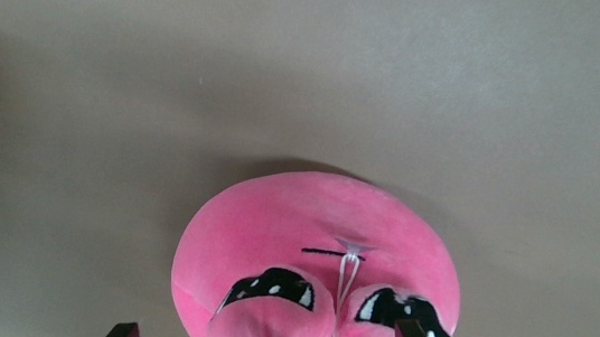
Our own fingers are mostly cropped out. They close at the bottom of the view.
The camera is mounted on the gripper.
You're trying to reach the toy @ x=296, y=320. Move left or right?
right
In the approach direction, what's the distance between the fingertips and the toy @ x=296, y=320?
roughly 0.032 metres
